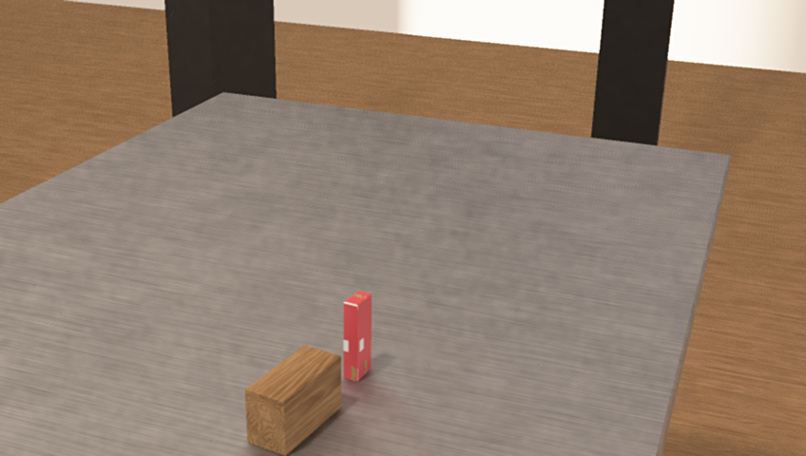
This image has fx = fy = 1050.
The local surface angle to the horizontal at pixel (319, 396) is 90°.
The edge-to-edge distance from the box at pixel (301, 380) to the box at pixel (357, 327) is 35mm.
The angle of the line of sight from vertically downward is 67°.
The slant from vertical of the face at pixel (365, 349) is 0°.
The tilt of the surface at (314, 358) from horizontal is 0°.
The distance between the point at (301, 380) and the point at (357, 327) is 79mm.
